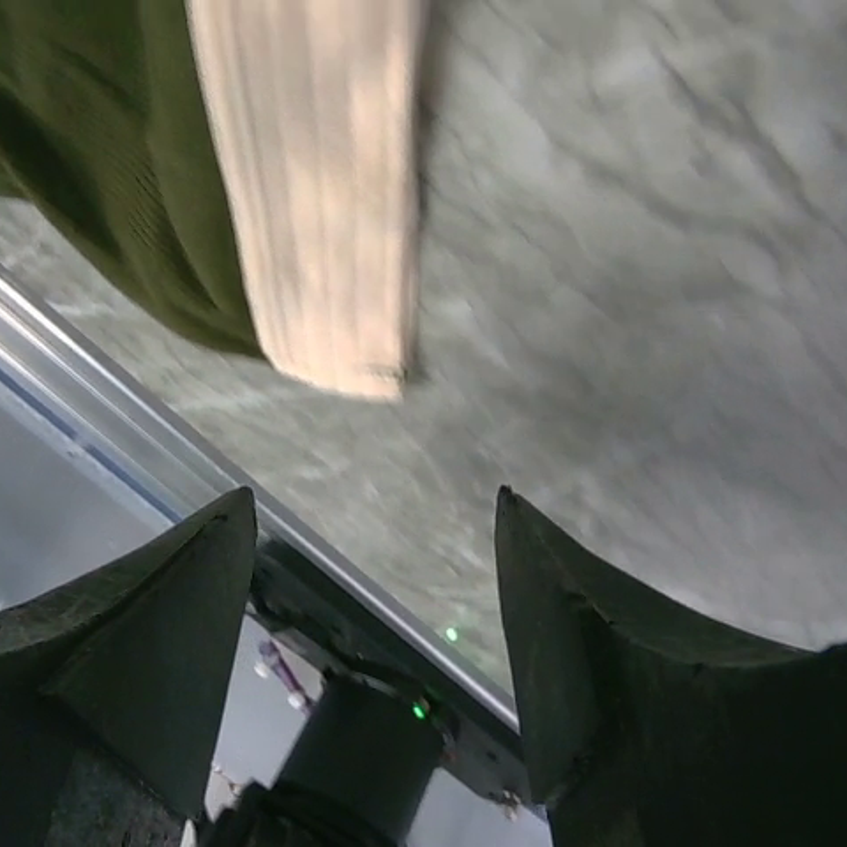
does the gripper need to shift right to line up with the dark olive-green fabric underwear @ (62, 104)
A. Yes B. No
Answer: B
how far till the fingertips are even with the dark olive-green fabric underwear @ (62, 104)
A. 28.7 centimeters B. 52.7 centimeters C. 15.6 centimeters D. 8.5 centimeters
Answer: D
